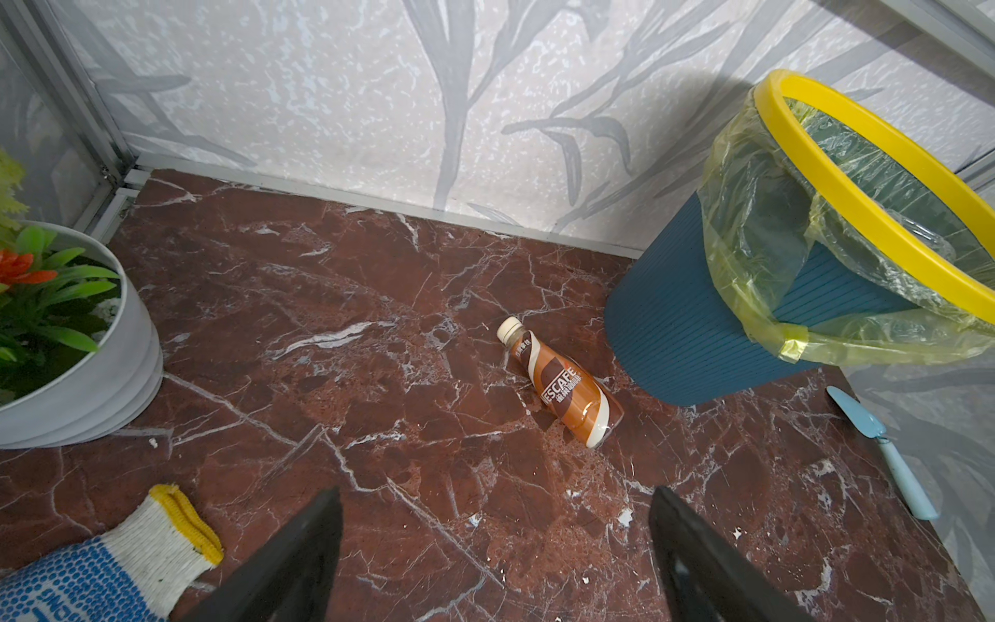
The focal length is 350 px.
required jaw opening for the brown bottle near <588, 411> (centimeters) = 5
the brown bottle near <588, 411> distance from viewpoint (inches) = 15
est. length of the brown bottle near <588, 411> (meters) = 0.16
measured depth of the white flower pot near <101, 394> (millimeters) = 231
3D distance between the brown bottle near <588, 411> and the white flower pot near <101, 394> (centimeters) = 39
